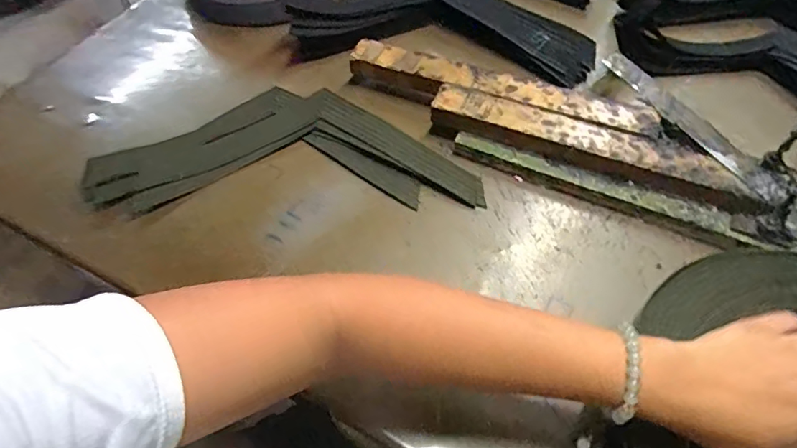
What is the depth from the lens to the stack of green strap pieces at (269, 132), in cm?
53.4
